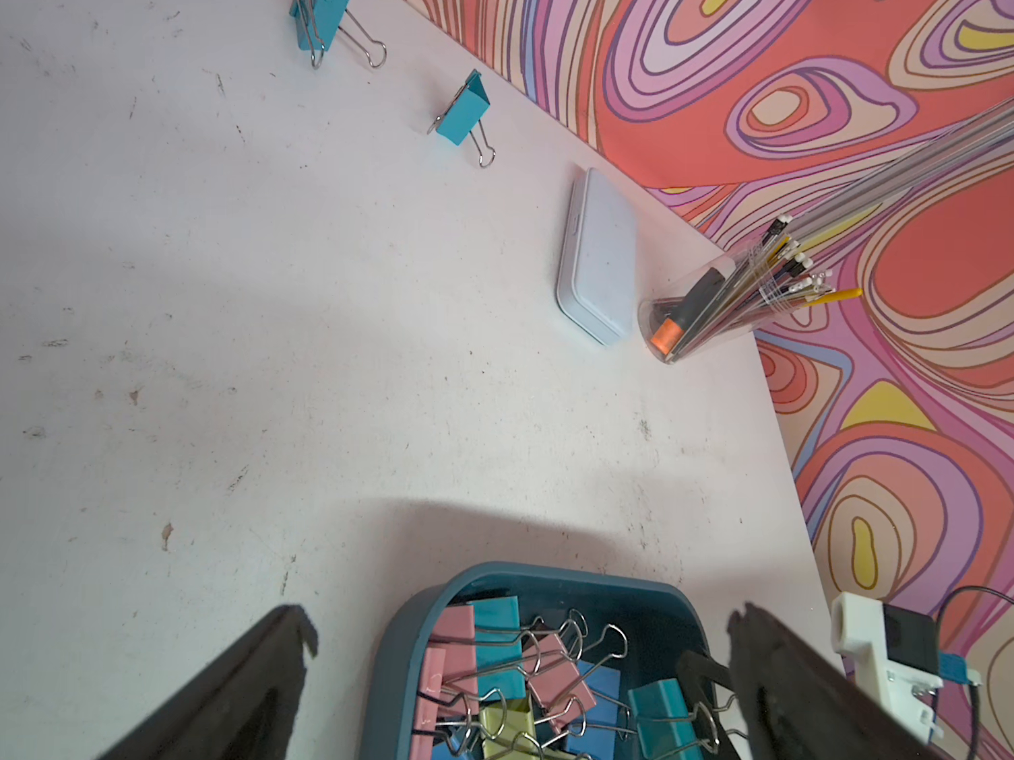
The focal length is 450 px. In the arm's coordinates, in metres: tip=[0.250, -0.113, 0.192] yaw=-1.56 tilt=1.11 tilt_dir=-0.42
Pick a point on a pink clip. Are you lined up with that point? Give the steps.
Pink clip: pixel (434, 678)
Going straight down, the gripper lands at: (274, 630)
Offset right in the picture ≈ 0.075 m
Offset up in the picture ≈ -0.020 m
Picture right, in the arm's axes = (cos(yaw), sin(yaw)) = (cos(-1.56), sin(-1.56)) = (0.011, -1.000)
Picture up, in the arm's axes = (-sin(yaw), cos(yaw)) = (1.000, 0.011)
Move = offset right × picture right + offset up × picture up = 0.075 × (0.011, -1.000) + (-0.020) × (1.000, 0.011) = (-0.019, -0.075) m
New position = tip + move = (0.250, -0.113) + (-0.019, -0.075) = (0.231, -0.188) m
Distance to move = √((-0.019)² + (-0.075)²) = 0.077 m
Lined up (within 0.02 m)? 0.077 ≥ 0.02, so no
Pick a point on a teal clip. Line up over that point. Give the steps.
Teal clip: pixel (456, 122)
Going straight down, the gripper lands at: (274, 630)
Offset right in the picture ≈ 0.059 m
Offset up in the picture ≈ 0.376 m
Picture right, in the arm's axes = (cos(yaw), sin(yaw)) = (cos(-1.56), sin(-1.56)) = (0.011, -1.000)
Picture up, in the arm's axes = (-sin(yaw), cos(yaw)) = (1.000, 0.011)
Move = offset right × picture right + offset up × picture up = 0.059 × (0.011, -1.000) + 0.376 × (1.000, 0.011) = (0.377, -0.055) m
New position = tip + move = (0.250, -0.113) + (0.377, -0.055) = (0.627, -0.168) m
Distance to move = √(0.377² + (-0.055)²) = 0.381 m
Lined up already (within 0.02 m)? 0.381 ≥ 0.02, so no
